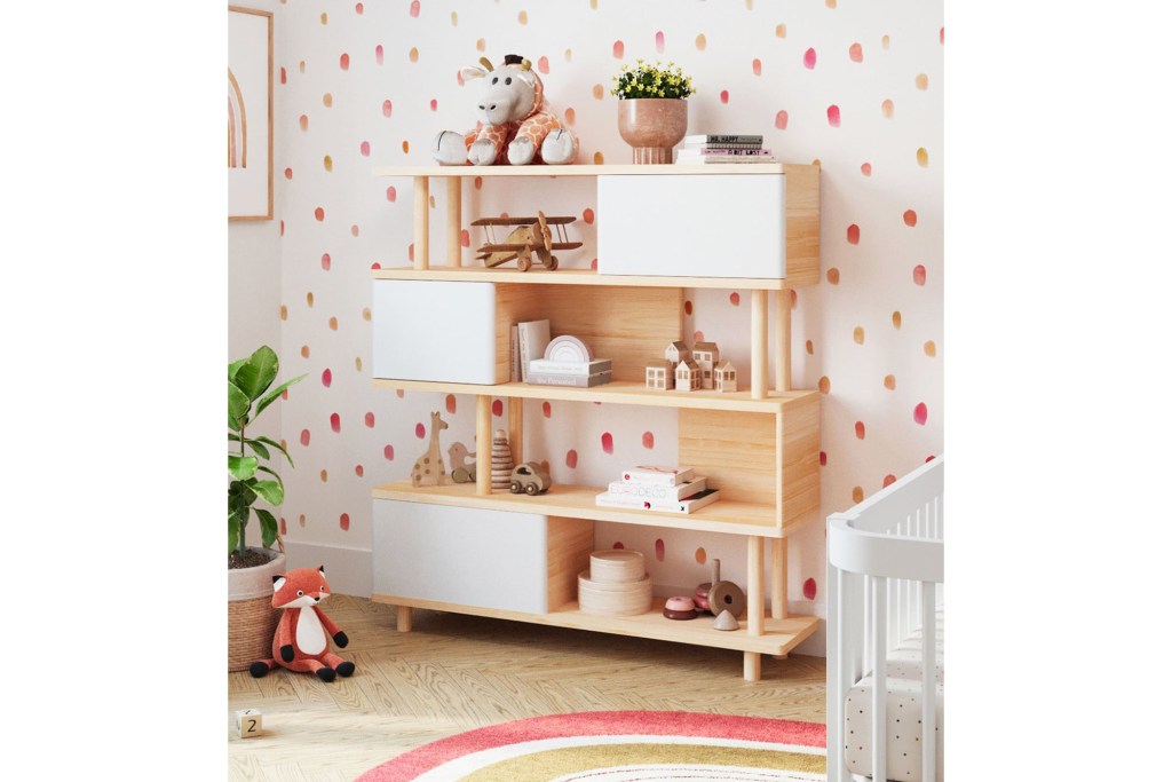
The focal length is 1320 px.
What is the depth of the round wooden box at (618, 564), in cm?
381.1
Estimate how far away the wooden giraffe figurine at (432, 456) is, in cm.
407.4
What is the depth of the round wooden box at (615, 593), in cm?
379.5
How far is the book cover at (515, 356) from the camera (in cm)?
394.5
